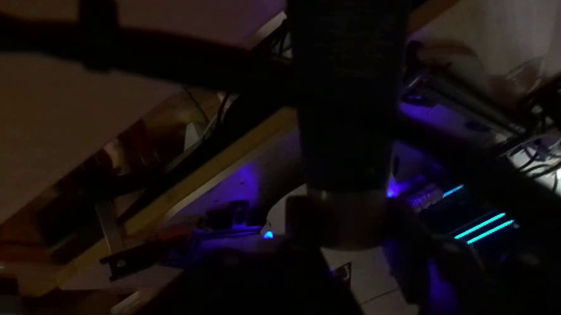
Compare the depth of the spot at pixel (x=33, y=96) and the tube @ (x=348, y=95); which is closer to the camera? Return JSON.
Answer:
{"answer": "tube @ (x=348, y=95)"}
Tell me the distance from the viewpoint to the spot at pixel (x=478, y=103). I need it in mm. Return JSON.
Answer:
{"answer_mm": 541}
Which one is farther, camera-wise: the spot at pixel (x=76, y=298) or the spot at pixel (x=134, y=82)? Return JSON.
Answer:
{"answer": "spot at pixel (x=76, y=298)"}
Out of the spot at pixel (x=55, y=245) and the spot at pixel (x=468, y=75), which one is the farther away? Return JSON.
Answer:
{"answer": "spot at pixel (x=55, y=245)"}
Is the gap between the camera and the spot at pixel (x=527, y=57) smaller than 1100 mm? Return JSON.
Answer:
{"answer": true}
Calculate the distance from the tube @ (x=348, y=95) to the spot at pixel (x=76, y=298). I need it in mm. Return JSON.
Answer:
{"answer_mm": 2264}
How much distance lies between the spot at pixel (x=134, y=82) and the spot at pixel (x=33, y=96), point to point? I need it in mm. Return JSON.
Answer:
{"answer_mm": 80}
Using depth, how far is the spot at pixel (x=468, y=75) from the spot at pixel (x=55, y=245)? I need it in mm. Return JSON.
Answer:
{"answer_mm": 1701}
